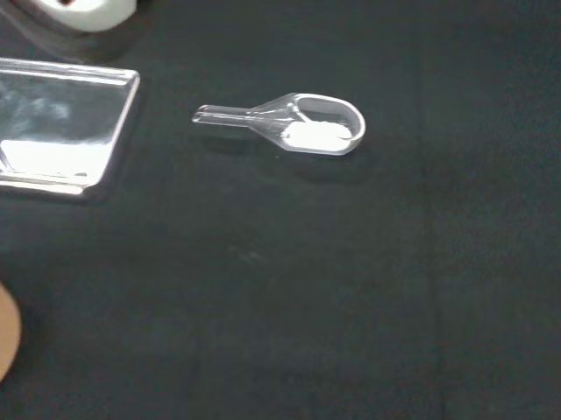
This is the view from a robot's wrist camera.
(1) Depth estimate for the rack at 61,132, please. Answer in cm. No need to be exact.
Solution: 34
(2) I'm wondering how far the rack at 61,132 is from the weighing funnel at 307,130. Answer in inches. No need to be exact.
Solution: 6
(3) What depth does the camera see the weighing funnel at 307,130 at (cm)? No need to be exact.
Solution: 34
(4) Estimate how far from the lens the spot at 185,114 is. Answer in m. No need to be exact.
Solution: 0.36
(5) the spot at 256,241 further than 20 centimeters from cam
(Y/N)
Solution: Y
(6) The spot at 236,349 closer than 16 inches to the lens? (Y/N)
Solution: Y
